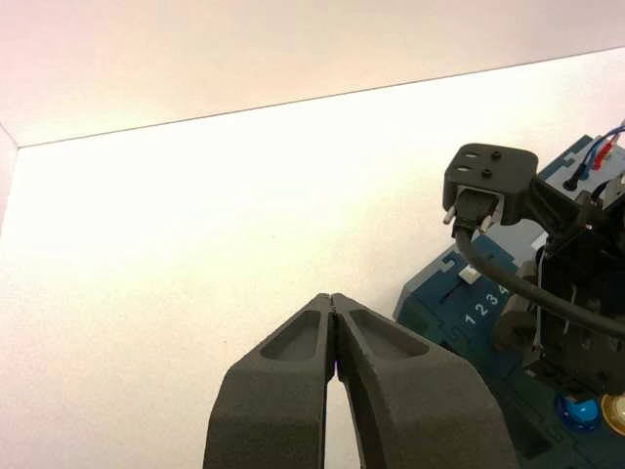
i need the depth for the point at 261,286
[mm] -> 485 mm
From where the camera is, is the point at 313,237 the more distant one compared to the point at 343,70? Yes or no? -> No
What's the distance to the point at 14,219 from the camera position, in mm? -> 541 mm
